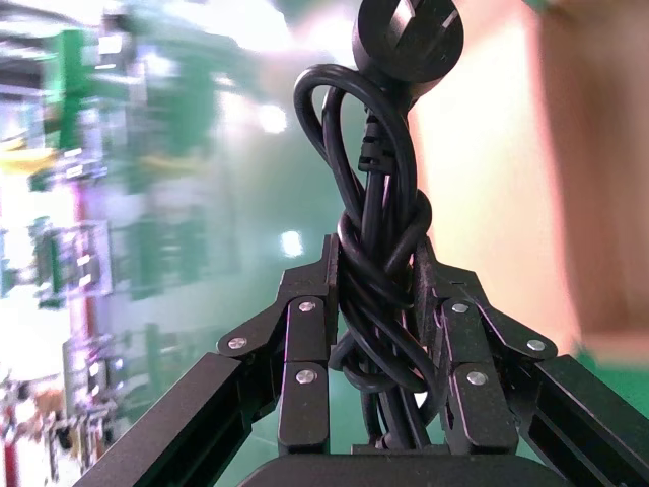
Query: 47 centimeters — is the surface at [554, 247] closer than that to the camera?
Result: yes
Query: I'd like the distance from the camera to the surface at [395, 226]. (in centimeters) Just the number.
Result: 15.2
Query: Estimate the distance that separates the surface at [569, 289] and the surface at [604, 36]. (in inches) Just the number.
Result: 7.1
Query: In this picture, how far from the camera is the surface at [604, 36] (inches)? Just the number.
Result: 11.6
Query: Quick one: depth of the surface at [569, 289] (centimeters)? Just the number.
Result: 29.3
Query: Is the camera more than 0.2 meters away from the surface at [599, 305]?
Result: yes
